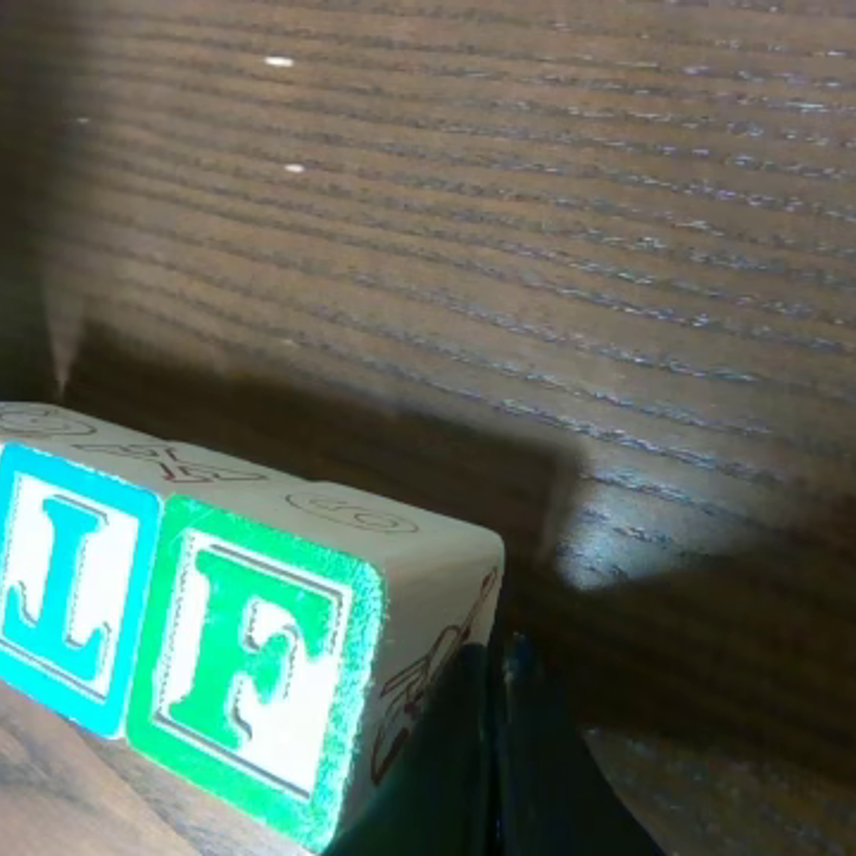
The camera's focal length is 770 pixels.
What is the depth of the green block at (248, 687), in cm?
8.2
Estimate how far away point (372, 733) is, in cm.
7.7
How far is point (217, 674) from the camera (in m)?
0.081
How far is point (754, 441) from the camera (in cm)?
8.7
